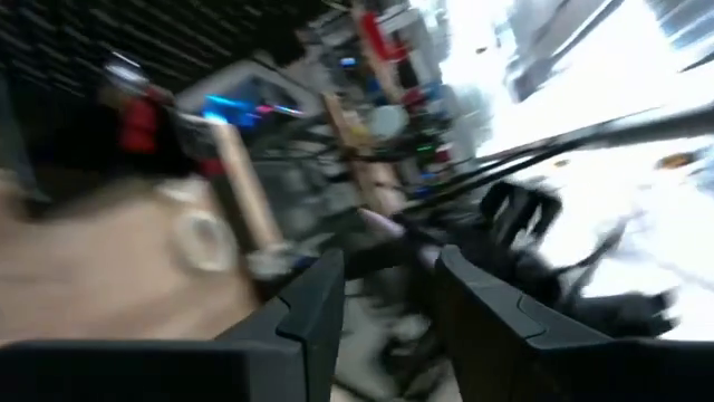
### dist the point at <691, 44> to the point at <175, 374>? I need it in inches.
115.0

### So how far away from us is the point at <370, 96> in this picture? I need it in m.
4.907

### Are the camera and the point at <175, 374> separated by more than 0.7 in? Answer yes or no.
Yes.

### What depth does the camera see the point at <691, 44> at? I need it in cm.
204.3

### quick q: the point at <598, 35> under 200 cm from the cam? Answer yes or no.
No.

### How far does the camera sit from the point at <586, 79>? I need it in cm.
310.1

